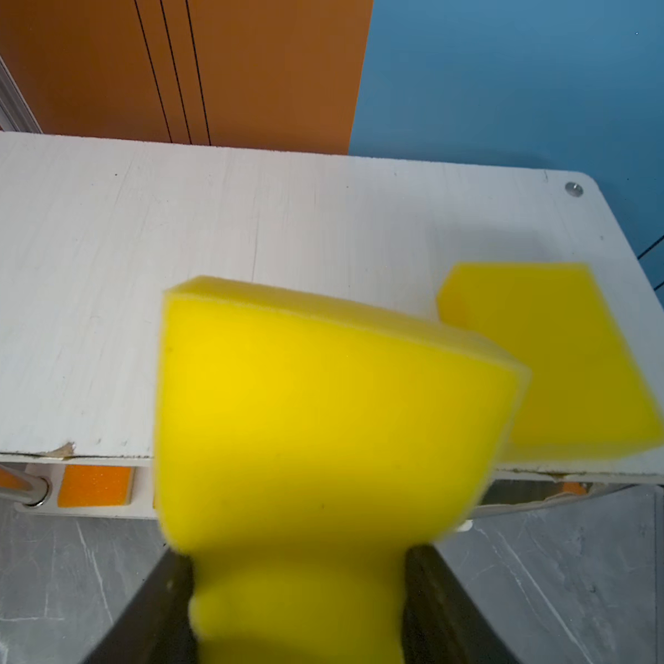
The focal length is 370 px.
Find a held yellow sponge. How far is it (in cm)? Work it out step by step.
Location: (323, 414)
Edges: (154, 463), (469, 511)
Apparent span = √((469 − 154)² + (511 − 463)²) = 319 px
Real span ≈ 6.6 cm
Depth = focal length × real span / apparent span = 370 × 6.6 / 319 = 7.7 cm
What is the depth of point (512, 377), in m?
0.072
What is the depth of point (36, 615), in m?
0.408
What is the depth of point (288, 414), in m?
0.071
